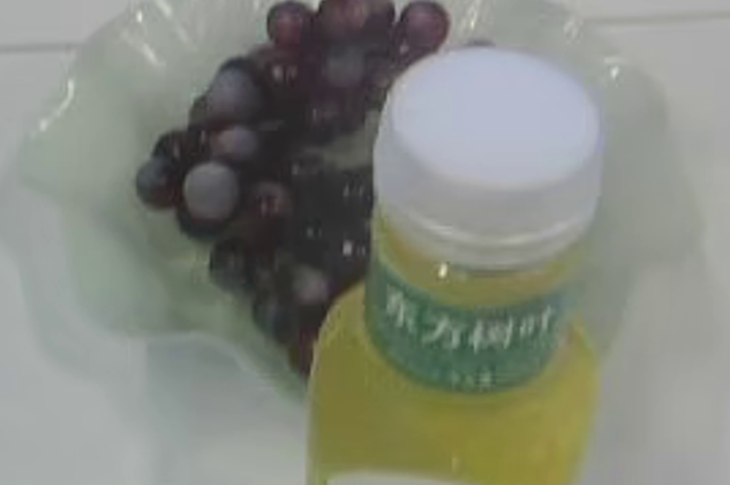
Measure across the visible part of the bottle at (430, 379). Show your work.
Real size ≈ 5.8 cm
Opposite edges: (317, 359), (591, 408)
Size in the image = √((591 - 317)² + (408 - 359)²) = 278 px
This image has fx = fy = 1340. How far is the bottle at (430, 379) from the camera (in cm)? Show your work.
Depth = focal length · real size / size in the image = 1340 · 5.8 / 278 = 28.0 cm
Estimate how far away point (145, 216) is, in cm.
45.8
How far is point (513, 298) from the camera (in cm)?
24.0
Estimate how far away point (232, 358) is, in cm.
45.0
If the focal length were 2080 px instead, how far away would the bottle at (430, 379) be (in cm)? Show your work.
Depth = focal length · real size / size in the image = 2080 · 5.8 / 278 = 43.4 cm
